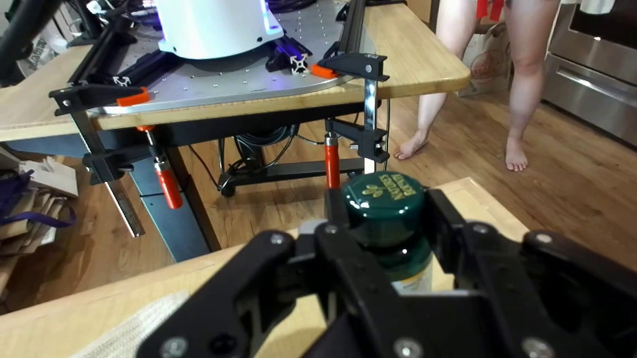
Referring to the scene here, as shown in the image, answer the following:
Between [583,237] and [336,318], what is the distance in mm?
1615

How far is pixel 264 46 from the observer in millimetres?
564

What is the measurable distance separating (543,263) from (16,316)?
38.8 centimetres

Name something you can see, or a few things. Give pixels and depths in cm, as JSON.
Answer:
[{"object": "bottle", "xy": [406, 256], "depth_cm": 15.9}]

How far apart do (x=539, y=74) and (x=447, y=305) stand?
1.810m

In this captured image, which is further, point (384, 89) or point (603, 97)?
point (603, 97)

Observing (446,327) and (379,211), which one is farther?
(379,211)

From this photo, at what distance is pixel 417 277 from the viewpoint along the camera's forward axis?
0.535 feet

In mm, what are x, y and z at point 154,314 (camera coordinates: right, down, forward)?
(-125, 101, 274)

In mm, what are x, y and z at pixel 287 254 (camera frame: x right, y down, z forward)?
(-10, 24, 115)

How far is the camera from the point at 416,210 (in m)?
0.153

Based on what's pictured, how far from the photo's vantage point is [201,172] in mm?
1918

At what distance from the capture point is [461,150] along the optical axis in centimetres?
188.7

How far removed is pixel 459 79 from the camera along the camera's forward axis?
1.602 ft

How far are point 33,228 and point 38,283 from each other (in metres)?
0.219

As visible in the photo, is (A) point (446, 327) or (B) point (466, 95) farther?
(B) point (466, 95)

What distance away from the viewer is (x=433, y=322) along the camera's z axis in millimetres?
86

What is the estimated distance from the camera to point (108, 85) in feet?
1.523
